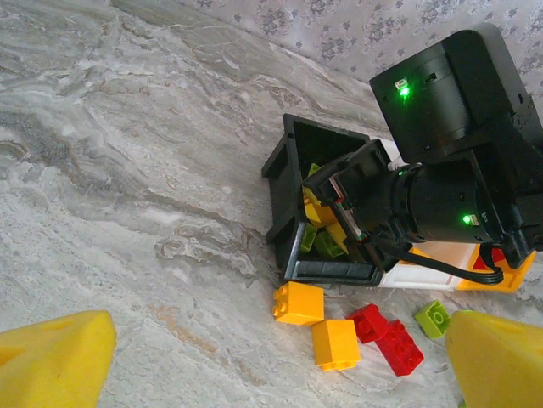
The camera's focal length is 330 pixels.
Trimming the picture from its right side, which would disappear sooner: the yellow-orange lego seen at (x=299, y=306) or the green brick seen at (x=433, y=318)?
the green brick
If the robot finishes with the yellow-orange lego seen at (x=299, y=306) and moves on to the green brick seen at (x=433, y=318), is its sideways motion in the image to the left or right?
right
